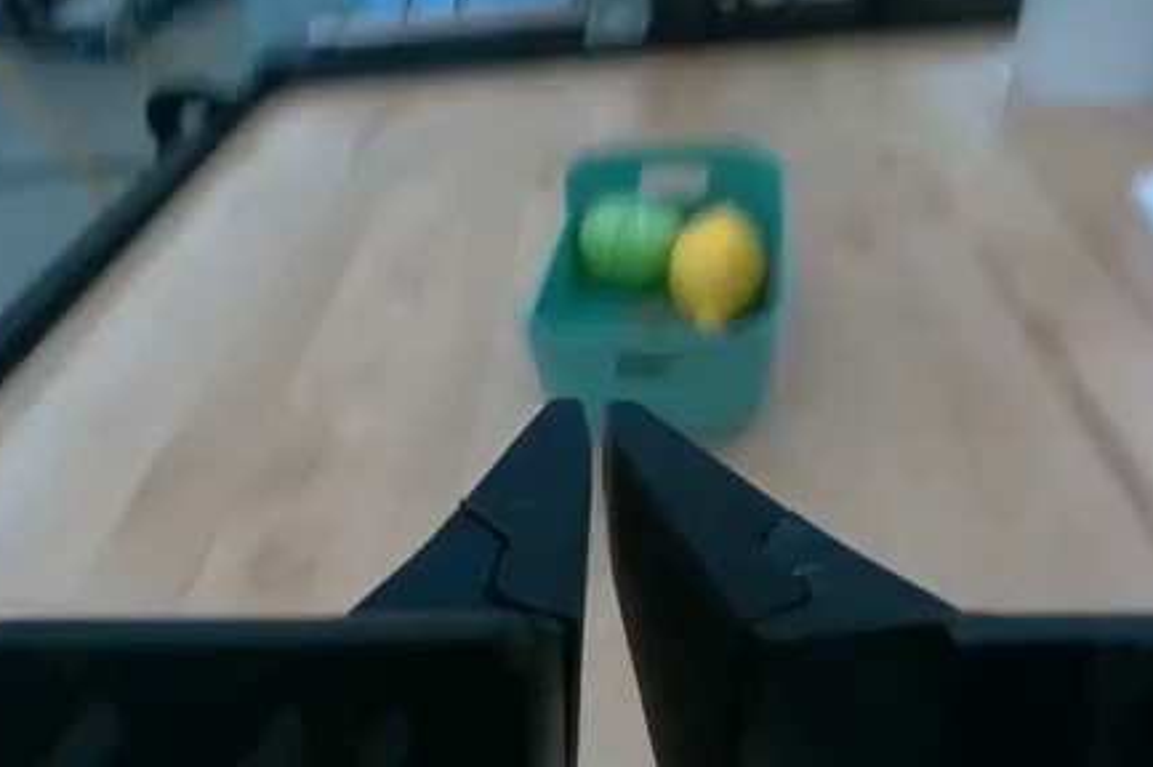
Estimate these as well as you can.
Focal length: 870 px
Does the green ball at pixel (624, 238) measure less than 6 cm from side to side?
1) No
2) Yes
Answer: 2) Yes
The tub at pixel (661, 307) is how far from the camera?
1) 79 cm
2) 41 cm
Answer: 2) 41 cm
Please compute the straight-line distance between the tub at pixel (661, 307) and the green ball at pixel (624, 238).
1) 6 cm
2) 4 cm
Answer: 2) 4 cm
